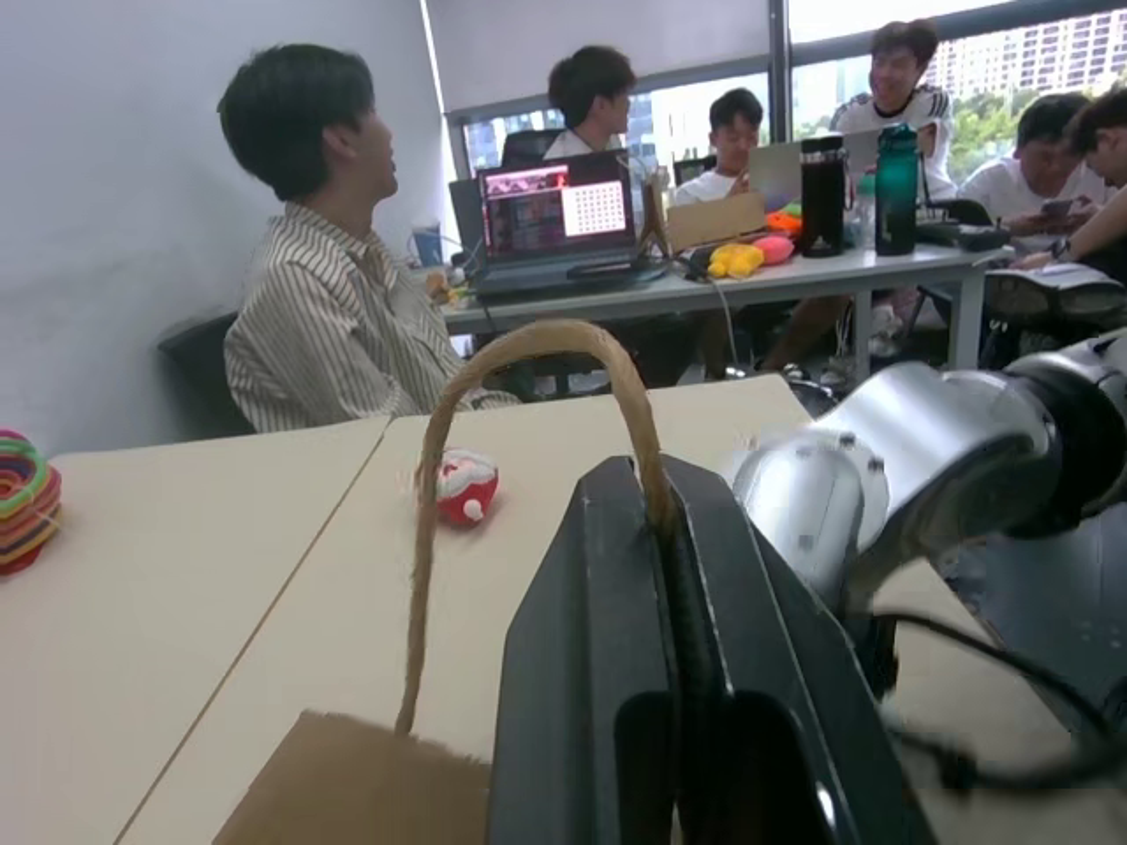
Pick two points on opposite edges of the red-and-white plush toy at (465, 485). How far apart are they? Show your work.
Real size ≈ 5.8 cm
Edges: (455, 524), (475, 453)
Apparent size = sqrt((475 - 455)^2 + (524 - 453)^2) = 74 px
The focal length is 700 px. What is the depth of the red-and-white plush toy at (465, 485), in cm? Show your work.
Distance = focal length * real size / apparent size = 700 * 5.8 / 74 = 54.9 cm
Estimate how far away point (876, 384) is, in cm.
25.8
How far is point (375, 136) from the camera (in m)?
0.98
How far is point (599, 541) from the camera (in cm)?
7.1
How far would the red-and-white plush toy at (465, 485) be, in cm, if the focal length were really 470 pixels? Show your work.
Distance = focal length * real size / apparent size = 470 * 5.8 / 74 = 36.8 cm
